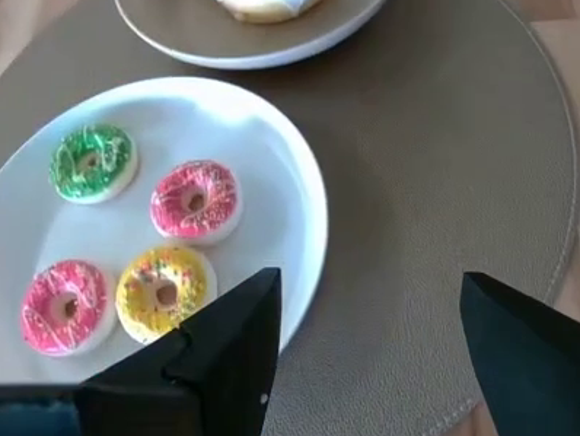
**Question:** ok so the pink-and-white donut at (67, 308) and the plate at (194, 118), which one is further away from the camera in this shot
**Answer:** The plate.

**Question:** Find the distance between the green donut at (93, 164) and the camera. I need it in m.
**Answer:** 0.269 m.

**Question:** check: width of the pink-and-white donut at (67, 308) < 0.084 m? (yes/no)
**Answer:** Yes

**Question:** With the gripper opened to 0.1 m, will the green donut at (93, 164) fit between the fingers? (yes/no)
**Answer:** Yes

